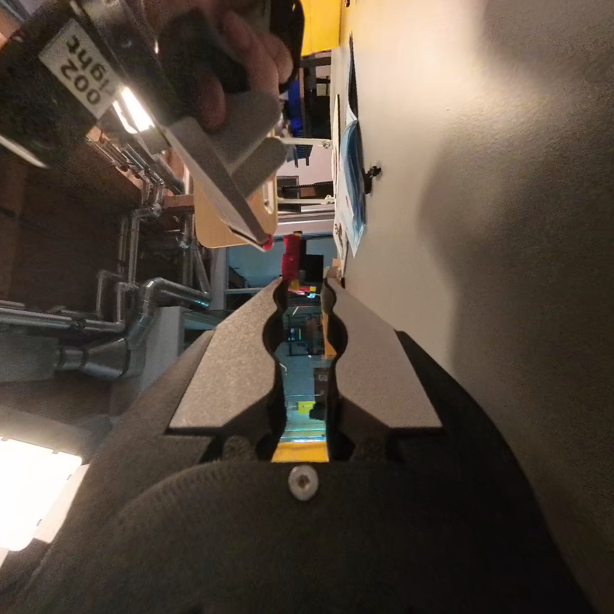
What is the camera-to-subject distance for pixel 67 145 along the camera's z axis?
0.530ft

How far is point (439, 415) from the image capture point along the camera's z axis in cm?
6.7

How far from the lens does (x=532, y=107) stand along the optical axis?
0.06 m

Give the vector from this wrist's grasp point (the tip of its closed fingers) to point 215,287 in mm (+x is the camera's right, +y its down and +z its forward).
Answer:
(-1521, -302, 4140)

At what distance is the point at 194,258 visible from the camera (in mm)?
3877

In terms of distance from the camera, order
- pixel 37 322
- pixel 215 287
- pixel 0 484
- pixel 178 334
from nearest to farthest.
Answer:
pixel 0 484 → pixel 37 322 → pixel 178 334 → pixel 215 287

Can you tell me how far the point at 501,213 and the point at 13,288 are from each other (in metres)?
3.03

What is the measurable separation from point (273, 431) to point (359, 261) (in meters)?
0.29

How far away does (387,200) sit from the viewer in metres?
0.19

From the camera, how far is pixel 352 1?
1.049ft

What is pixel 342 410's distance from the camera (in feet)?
0.23

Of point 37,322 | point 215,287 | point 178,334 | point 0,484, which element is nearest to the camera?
point 0,484

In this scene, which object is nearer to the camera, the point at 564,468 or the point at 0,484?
the point at 564,468

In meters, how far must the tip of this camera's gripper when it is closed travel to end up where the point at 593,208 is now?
0.12

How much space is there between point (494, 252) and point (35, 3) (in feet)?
10.46

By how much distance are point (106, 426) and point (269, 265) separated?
3.42 metres

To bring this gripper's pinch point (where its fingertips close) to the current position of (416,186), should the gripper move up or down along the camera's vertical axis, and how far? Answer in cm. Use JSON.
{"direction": "up", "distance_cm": 4.8}

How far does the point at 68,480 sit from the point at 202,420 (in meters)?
1.04

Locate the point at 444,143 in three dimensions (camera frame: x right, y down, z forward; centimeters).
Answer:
(5.6, -6.6, 10.4)

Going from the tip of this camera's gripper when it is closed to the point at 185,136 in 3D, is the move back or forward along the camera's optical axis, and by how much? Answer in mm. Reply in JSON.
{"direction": "back", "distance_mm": 32}

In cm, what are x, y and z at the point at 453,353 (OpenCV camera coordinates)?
(5.8, 1.8, 10.1)

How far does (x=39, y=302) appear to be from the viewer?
2.19 metres

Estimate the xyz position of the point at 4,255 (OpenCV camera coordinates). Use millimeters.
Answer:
(-2275, -391, 1938)

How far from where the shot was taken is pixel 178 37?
113 mm

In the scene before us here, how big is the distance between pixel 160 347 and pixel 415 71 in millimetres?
3318

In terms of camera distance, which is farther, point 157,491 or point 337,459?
point 337,459
